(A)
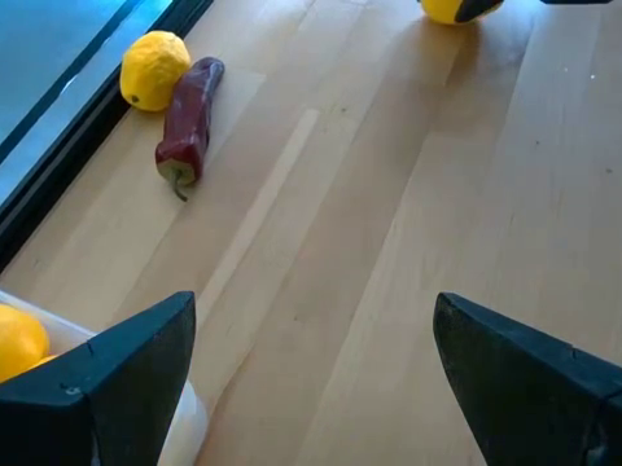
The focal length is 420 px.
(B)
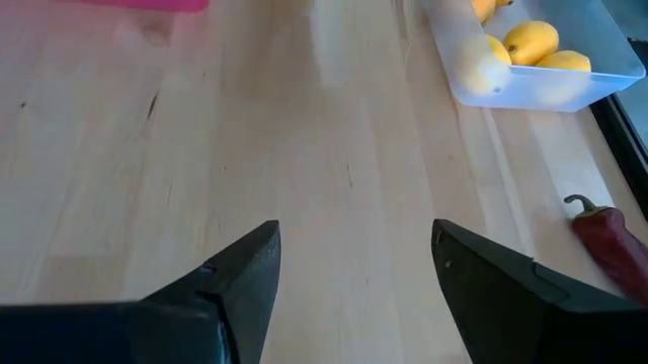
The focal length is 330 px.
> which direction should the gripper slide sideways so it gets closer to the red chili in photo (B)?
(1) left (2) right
2
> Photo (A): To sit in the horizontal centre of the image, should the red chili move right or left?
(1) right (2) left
1
